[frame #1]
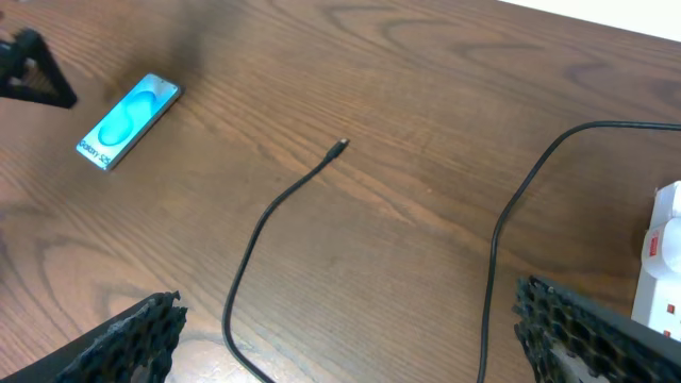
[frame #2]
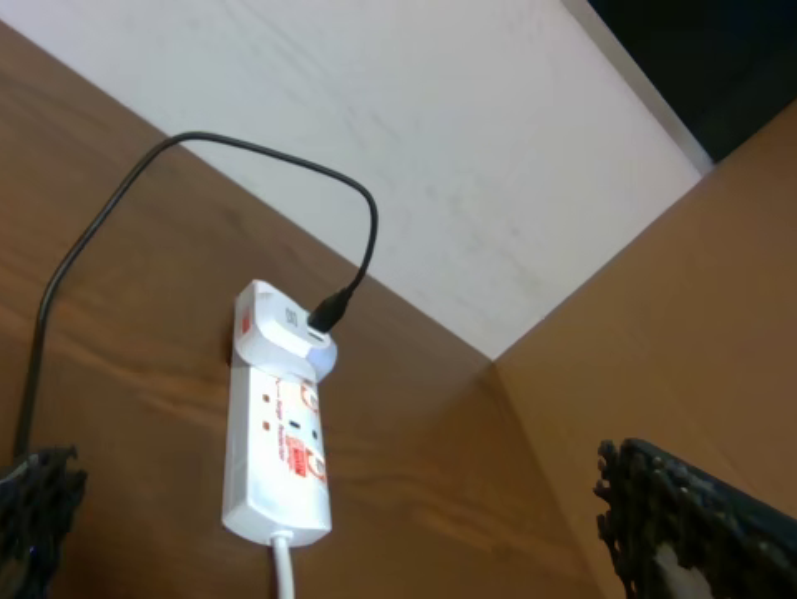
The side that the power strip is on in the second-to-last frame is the right.
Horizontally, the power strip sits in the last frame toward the left.
